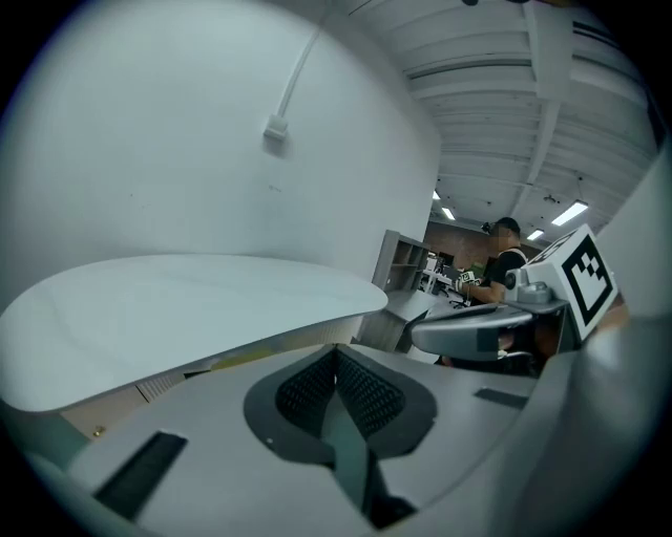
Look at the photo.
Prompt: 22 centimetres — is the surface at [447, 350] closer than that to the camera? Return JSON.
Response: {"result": true}

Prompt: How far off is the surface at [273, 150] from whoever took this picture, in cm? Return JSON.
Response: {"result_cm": 55.5}

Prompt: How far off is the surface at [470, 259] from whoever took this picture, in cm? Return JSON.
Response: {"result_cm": 421.3}

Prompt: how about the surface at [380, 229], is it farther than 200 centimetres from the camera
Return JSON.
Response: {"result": false}

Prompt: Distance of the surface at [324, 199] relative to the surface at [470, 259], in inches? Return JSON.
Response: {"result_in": 219.5}

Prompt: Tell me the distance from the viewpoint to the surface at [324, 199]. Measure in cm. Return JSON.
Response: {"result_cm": 80.2}

